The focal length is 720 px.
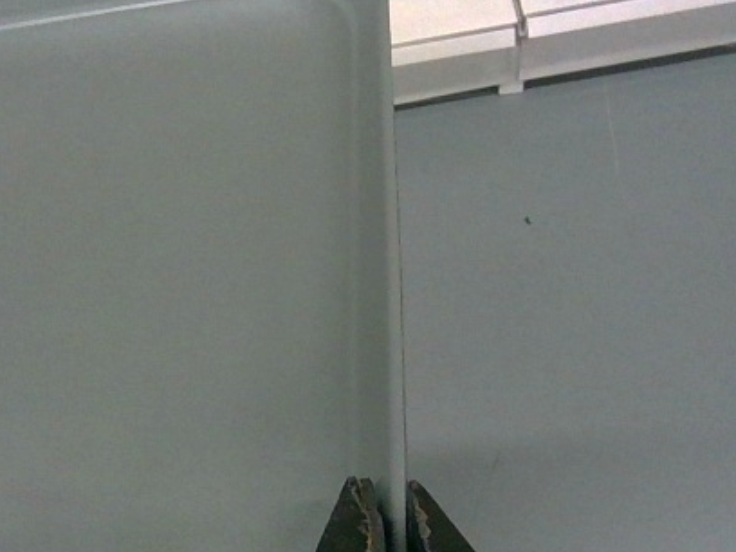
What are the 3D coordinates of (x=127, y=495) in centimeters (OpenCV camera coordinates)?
(-3.8, 3.4, 10.9)

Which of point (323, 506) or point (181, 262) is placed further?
point (181, 262)

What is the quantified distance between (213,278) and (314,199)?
2.5 cm

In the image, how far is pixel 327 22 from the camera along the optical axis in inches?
6.45

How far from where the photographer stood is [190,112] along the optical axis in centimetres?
15.3

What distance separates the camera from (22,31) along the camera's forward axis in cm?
17.5

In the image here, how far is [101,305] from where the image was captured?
12.9 centimetres

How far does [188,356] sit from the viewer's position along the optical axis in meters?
0.122

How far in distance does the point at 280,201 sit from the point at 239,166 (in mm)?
12

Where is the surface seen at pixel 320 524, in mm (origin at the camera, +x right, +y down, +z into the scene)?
(-7, 36, 102)

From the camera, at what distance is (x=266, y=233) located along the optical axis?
0.439 feet

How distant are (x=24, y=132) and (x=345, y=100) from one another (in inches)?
2.82

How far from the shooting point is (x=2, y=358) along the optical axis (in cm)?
12.6

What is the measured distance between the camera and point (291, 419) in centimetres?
11.4

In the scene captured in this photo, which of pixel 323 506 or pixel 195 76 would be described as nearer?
pixel 323 506

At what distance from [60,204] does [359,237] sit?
62 millimetres

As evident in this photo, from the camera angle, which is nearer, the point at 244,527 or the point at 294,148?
the point at 244,527

